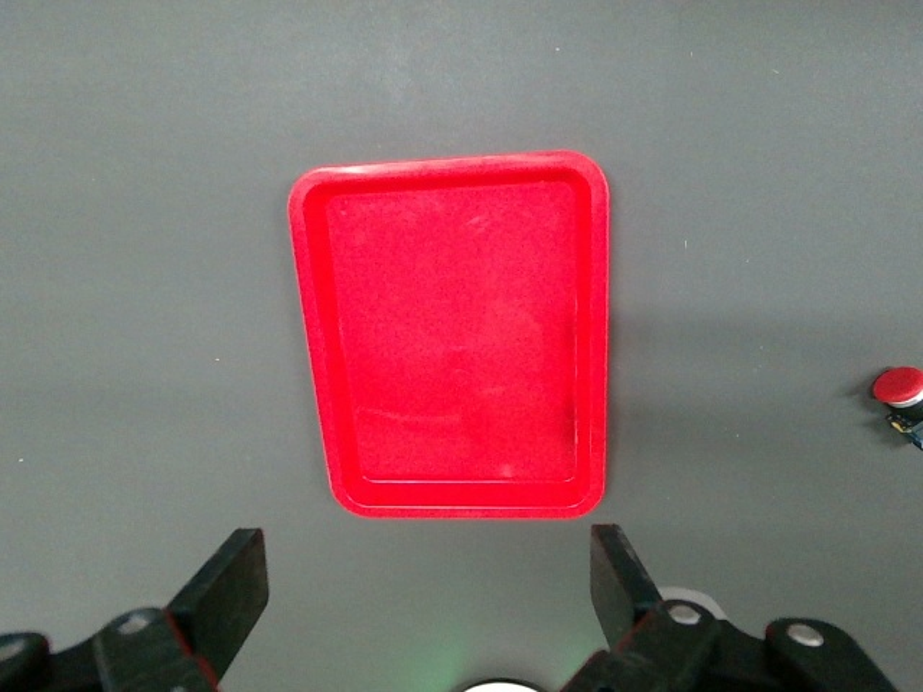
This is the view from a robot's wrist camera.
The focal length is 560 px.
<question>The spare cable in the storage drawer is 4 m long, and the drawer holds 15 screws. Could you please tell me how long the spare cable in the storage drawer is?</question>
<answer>4 m</answer>
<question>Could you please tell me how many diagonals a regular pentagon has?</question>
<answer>A regular pentagon has five diagonals.</answer>
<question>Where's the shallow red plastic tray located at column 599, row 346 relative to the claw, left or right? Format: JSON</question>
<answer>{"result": "right"}</answer>
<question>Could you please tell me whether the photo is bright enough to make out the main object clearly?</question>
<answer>Yes, the lighting is bright enough to see the main object clearly.</answer>
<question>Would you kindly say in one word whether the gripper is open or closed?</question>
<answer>Open</answer>
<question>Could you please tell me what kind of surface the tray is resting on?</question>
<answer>The tray is resting on a plain grey surface.</answer>
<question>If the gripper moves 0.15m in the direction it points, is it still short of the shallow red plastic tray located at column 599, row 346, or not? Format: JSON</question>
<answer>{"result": true}</answer>
